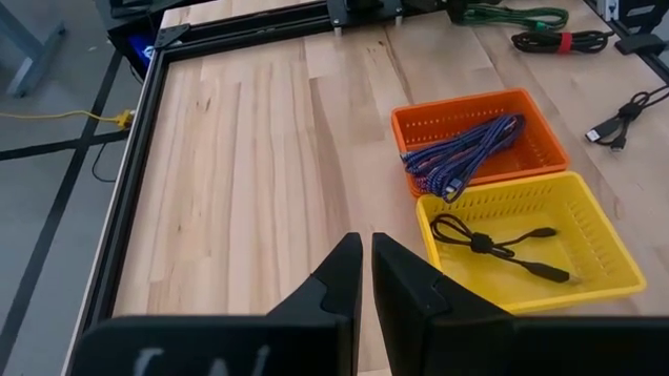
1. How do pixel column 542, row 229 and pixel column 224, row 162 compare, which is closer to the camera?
pixel column 542, row 229
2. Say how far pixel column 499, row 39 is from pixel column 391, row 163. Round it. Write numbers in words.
thirty centimetres
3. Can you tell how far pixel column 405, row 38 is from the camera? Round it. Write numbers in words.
fifty-seven centimetres
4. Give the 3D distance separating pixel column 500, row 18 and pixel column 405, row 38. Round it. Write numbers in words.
sixteen centimetres
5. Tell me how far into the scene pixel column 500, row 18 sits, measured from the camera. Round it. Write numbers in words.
fifty-five centimetres
